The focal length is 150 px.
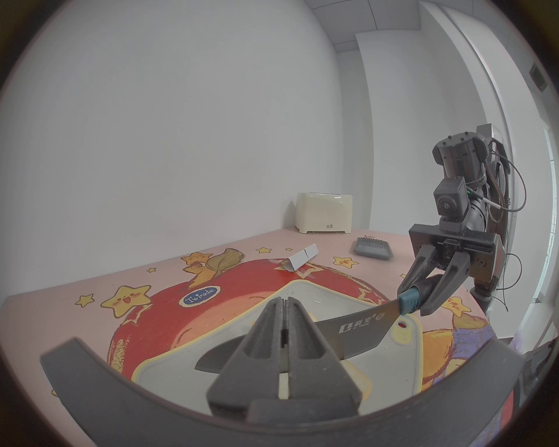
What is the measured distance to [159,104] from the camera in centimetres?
22.1

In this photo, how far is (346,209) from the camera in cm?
57.3

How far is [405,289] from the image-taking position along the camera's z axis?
4.40 inches

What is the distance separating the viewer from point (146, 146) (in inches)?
9.05
